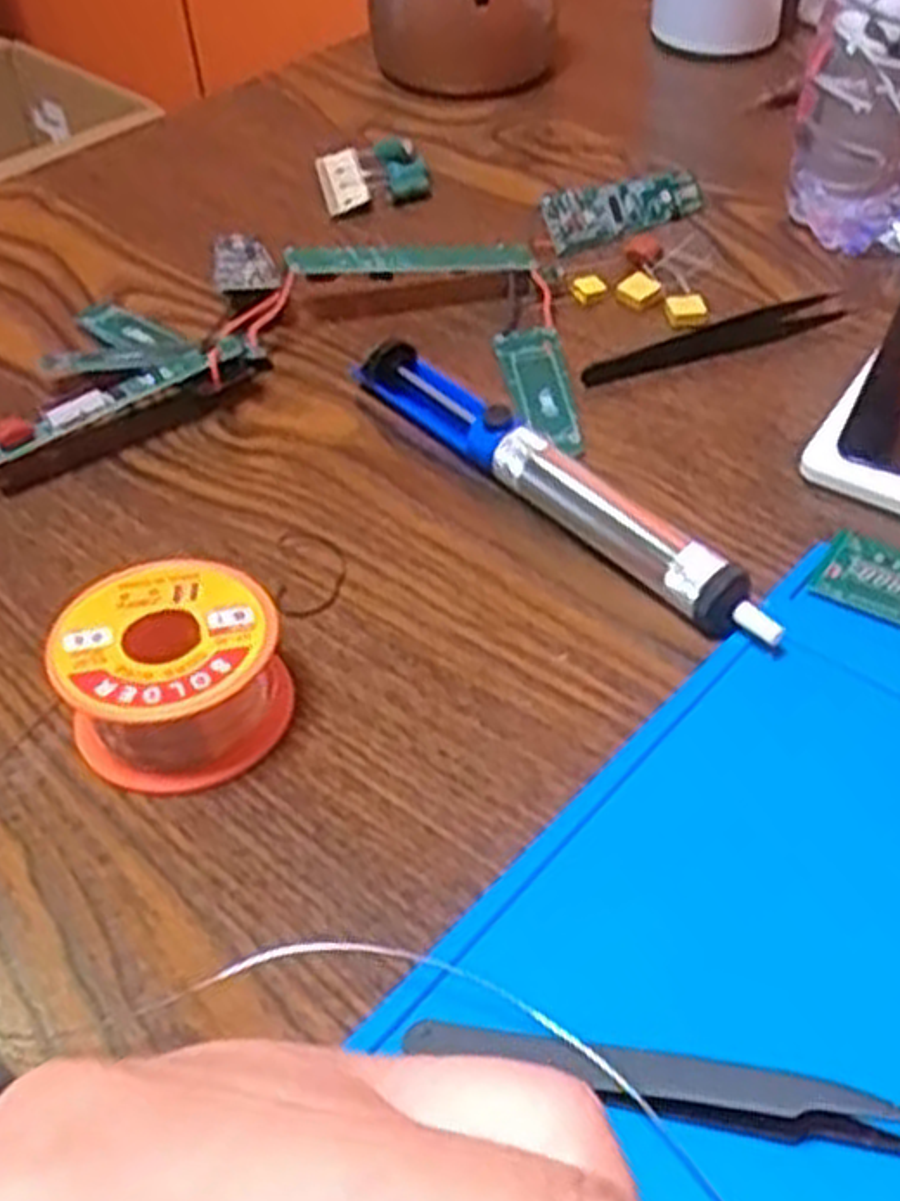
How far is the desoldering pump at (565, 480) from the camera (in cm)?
38.9
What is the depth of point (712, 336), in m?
0.458
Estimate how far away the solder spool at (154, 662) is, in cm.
32.4
